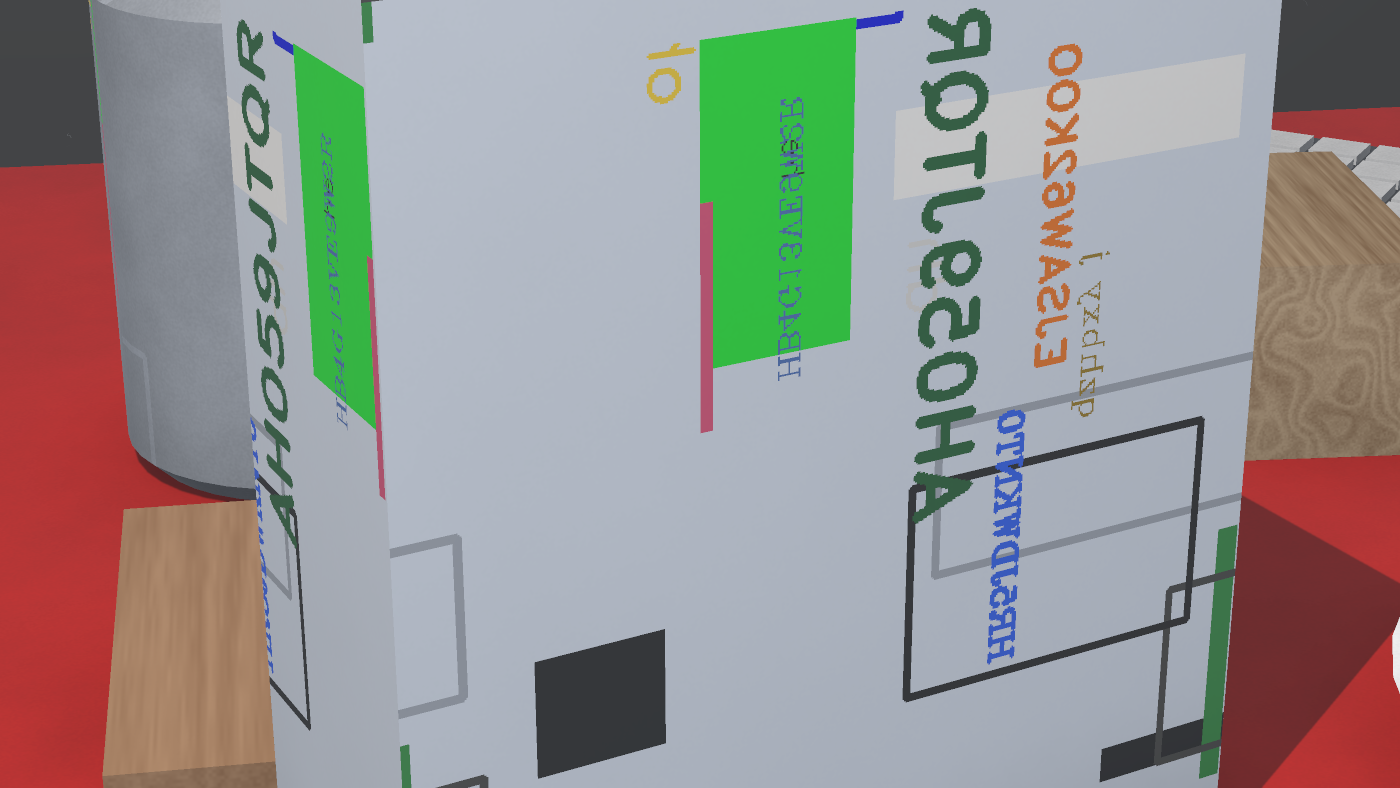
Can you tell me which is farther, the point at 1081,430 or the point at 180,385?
the point at 180,385

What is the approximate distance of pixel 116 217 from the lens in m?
0.646

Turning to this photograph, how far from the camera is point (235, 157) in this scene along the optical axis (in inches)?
16.78

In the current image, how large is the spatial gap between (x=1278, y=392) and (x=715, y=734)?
0.278 metres

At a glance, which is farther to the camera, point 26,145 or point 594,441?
point 26,145

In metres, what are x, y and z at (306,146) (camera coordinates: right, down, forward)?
(-0.059, -0.037, 0.396)

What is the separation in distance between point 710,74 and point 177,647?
0.186 metres

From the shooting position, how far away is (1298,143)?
874 millimetres

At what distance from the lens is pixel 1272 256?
0.665 m

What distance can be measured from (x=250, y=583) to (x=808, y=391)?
0.542ft

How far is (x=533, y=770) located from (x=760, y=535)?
0.171 ft

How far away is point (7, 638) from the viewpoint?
589 mm

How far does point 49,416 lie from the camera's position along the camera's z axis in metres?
0.707

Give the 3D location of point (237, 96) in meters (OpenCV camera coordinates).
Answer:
(-0.073, -0.047, 0.420)

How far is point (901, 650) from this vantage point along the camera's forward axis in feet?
1.486

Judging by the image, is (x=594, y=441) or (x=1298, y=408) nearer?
(x=594, y=441)

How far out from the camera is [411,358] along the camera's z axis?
38.7 centimetres
